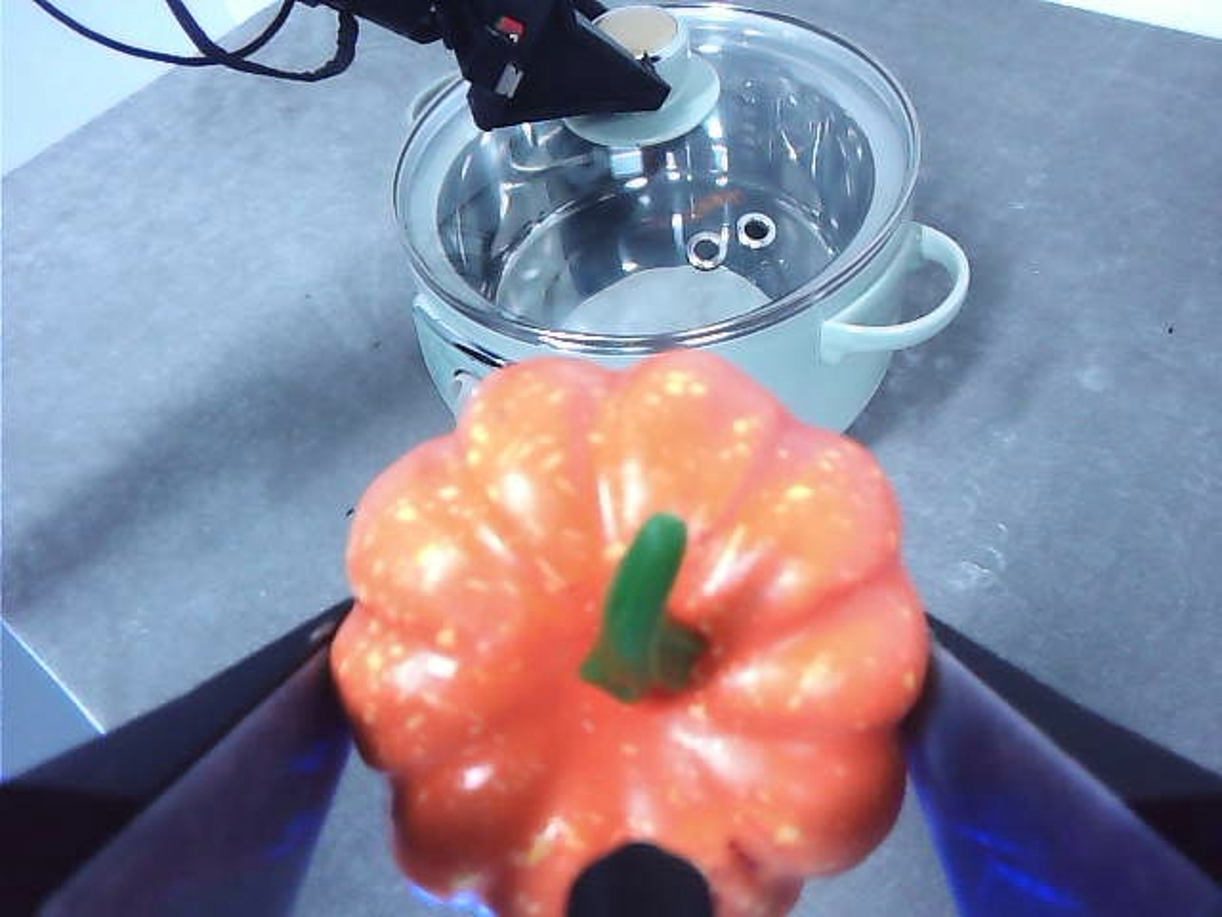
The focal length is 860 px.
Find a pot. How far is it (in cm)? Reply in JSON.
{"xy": [821, 383], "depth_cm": 38.0}
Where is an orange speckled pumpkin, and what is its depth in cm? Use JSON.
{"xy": [764, 575], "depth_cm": 9.2}
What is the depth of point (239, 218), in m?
0.62
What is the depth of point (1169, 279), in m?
0.50
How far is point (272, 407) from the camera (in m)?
0.52
